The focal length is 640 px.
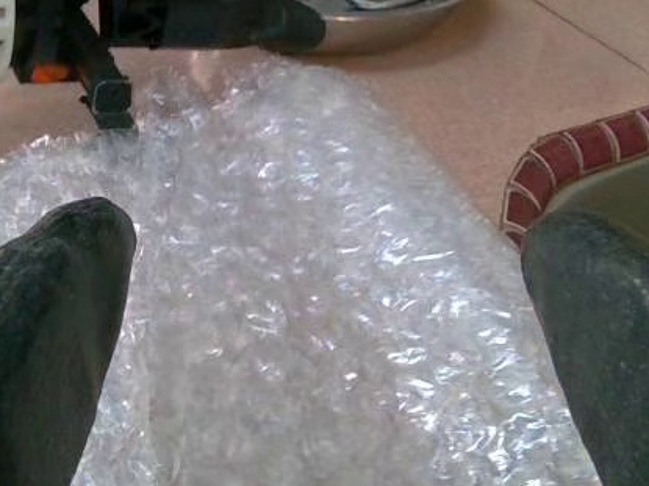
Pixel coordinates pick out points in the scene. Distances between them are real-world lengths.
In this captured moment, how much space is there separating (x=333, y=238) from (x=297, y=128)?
0.136 ft

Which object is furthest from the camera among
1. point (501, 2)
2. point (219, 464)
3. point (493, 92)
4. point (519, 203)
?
point (501, 2)

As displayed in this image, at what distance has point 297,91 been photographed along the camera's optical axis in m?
0.191

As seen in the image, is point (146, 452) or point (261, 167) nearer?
point (146, 452)

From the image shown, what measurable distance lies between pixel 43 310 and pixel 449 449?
0.280 feet

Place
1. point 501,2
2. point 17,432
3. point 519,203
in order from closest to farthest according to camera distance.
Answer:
point 17,432, point 519,203, point 501,2

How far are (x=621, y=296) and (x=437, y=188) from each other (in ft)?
0.305

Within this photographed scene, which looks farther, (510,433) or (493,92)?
(493,92)

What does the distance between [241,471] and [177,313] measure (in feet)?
0.134

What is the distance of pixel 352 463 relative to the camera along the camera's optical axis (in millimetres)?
124

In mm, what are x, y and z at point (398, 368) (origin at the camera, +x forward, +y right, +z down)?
(135, 15, 26)

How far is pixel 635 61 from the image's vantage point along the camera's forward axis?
0.969 ft

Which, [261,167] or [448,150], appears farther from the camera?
[448,150]

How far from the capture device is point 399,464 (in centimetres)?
12.3

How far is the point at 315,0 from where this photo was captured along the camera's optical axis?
1.025ft

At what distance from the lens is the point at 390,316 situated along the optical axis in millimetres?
143

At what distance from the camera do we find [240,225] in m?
0.164

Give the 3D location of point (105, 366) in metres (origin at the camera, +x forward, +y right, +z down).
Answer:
(0.089, -0.031, 0.018)

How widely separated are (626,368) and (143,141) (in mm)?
153

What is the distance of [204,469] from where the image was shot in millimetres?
123

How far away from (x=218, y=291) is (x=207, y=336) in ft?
0.042

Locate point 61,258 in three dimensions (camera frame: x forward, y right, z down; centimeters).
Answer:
(7.3, -3.2, 0.2)

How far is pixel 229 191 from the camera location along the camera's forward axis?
17.2 cm
